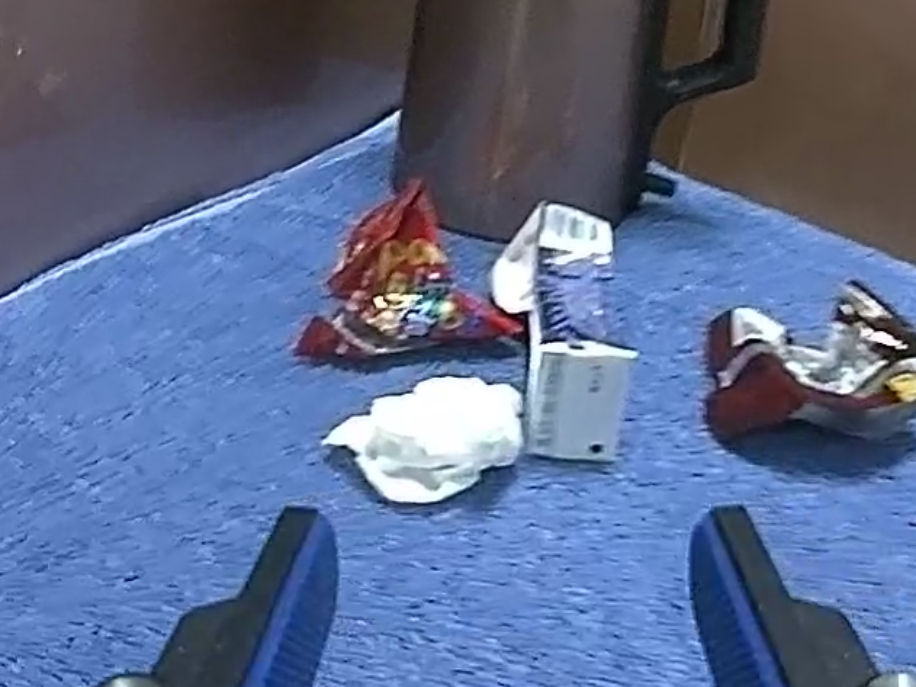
Query: Does the white tissue at pixel column 434, row 439 measure less than 4 inches from side to side?
Result: yes
Query: how big is the white tissue at pixel column 434, row 439 lengthwise
In inches, please. Tell me briefly.
Result: close to 2.6 inches
Query: I'm trying to tell which is farther from the camera, the kettle at pixel column 539, row 84 or the white tissue at pixel column 434, row 439. Tell me briefly.
Result: Farther: the kettle
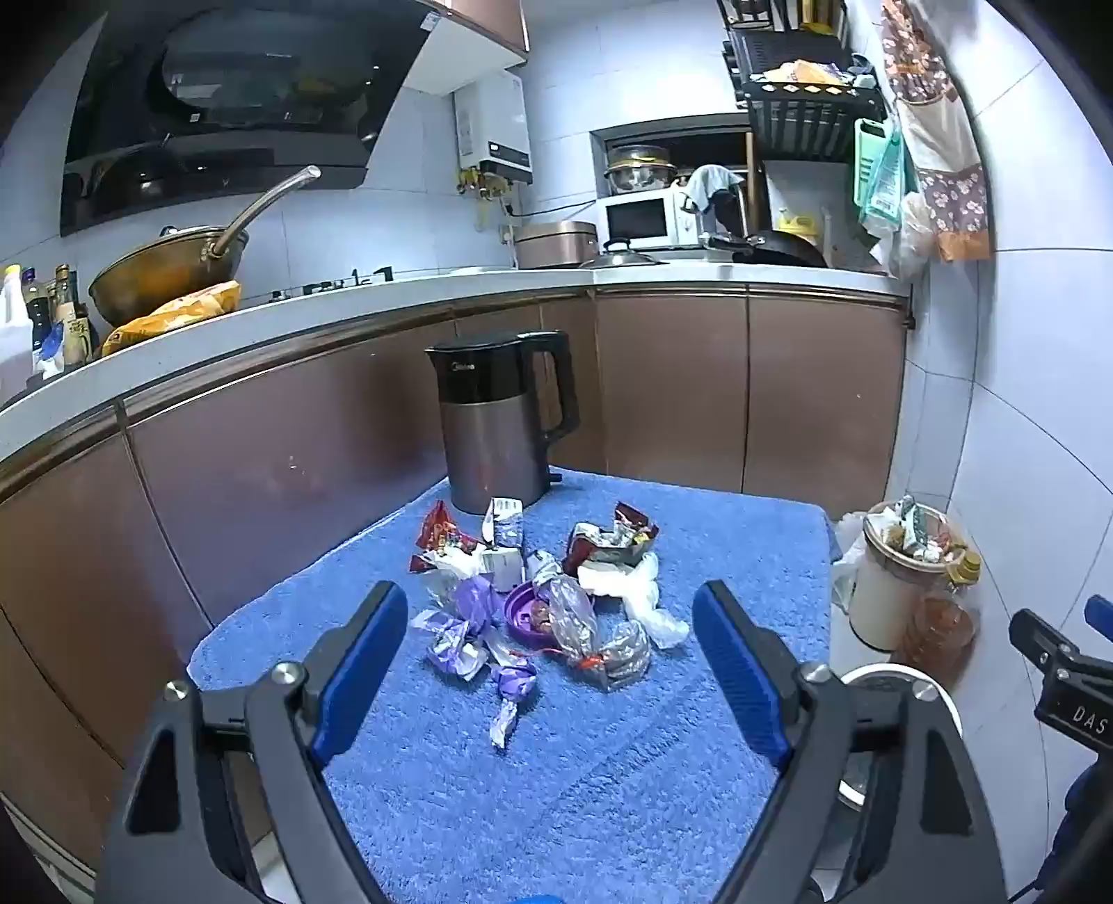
Query: Does the tall kettle at pixel column 496, row 444 measure less than 3.4 inches from side to side?
Result: no
Query: I'm trying to tell which is farther from the camera, the tall kettle at pixel column 496, row 444 or the blue towel at pixel column 635, row 792. Tell me briefly.
Result: Farther: the tall kettle
